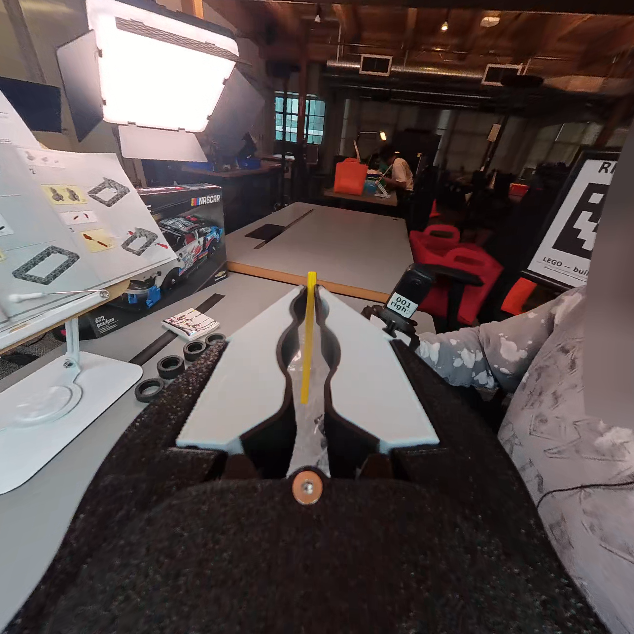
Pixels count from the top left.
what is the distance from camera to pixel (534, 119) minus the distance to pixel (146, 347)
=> 429.5 centimetres
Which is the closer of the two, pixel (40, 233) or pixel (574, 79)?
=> pixel (40, 233)
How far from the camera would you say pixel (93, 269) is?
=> 38.6 centimetres
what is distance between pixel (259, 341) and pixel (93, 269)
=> 42.6 centimetres
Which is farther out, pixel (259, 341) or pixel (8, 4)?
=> pixel (8, 4)
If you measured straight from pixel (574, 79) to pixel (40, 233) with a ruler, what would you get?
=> 725.8 centimetres
